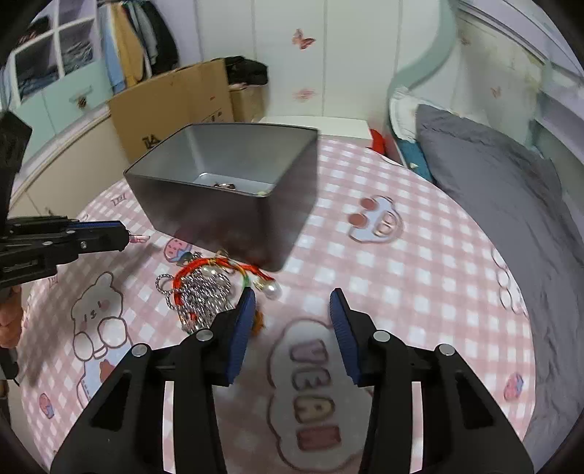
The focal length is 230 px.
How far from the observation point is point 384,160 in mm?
255

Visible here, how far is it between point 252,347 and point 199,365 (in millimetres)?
66

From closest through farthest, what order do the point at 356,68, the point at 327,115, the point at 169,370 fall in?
the point at 169,370 → the point at 356,68 → the point at 327,115

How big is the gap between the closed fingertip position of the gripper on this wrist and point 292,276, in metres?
0.027

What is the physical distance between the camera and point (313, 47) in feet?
2.930

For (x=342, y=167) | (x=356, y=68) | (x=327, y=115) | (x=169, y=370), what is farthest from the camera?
(x=327, y=115)

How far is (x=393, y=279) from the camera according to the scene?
148mm

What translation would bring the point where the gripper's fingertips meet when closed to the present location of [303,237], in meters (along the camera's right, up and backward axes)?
(0.009, 0.037, -0.048)

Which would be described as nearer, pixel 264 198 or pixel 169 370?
pixel 169 370

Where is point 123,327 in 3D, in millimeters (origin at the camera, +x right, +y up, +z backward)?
(-128, -68, -126)

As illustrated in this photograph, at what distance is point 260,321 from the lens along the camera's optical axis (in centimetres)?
13.1

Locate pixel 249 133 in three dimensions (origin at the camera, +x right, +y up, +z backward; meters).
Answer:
(-0.037, 0.093, -0.185)

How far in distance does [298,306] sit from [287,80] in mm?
1335

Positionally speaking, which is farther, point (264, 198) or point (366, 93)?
point (366, 93)

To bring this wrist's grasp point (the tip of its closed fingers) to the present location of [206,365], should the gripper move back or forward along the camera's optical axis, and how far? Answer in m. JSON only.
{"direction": "back", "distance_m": 0.064}

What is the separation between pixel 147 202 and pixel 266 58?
1.285 meters

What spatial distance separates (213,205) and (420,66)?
53.48 inches

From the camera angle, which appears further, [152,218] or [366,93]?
[366,93]

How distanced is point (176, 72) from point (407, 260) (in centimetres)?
78.6

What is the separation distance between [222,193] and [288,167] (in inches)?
1.54

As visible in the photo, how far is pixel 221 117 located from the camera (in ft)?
2.691

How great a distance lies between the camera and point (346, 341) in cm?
8.4

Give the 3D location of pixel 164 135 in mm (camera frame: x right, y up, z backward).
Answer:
(-477, 387, -690)

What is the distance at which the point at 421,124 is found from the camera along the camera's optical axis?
32.43 inches

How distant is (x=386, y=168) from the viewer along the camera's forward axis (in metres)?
0.242

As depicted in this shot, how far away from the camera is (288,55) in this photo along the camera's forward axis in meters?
0.951

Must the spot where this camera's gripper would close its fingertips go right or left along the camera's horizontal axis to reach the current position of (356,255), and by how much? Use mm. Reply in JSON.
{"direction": "right", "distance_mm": 48}
